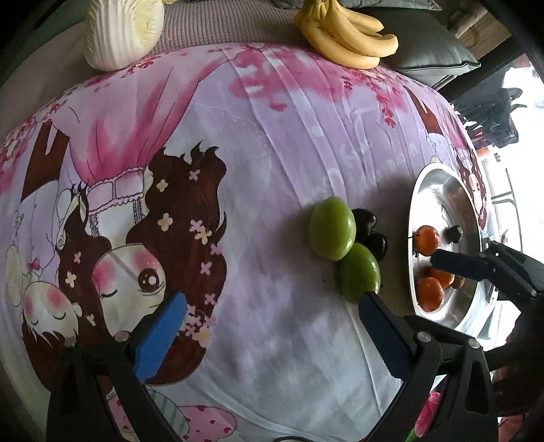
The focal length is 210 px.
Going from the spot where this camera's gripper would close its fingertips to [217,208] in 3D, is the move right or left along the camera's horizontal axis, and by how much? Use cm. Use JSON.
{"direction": "left", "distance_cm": 4.8}

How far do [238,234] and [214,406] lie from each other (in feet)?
0.577

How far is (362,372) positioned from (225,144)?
294 millimetres

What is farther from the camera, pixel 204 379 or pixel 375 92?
pixel 375 92

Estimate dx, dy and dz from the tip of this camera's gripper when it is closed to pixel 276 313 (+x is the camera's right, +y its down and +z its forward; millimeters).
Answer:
(5, 39, 49)

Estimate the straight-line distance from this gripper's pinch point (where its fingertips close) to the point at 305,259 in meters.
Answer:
0.070

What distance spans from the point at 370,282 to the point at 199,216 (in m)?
0.166

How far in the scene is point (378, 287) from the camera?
0.177 metres

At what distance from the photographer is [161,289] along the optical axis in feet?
0.524

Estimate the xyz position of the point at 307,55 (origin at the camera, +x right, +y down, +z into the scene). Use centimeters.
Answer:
(5.5, -27.1, 23.2)

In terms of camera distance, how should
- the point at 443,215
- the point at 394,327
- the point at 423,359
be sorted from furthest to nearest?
the point at 443,215 → the point at 394,327 → the point at 423,359

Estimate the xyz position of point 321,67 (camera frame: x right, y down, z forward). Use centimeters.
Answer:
(7.4, -24.4, 23.2)

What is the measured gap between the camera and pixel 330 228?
0.569 feet

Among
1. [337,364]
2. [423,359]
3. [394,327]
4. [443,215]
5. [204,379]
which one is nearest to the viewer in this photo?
[423,359]

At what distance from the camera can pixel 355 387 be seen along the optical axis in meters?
0.185

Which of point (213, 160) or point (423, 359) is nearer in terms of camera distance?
point (423, 359)

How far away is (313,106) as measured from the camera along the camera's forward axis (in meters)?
0.217

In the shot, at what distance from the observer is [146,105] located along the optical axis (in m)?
0.172

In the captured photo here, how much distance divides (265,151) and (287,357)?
20.2 centimetres

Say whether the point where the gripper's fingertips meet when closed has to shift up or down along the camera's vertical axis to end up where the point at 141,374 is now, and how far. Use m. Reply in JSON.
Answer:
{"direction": "down", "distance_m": 0.018}

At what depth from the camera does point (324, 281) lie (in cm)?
19.3

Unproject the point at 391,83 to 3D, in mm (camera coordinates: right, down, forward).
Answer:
(234, -291, 279)

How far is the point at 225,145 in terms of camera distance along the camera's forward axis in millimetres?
187

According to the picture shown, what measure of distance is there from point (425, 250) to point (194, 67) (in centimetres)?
36.8

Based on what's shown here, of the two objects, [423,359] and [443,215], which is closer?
[423,359]

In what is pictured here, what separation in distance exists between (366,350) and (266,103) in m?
0.302

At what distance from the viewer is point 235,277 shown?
0.177 meters
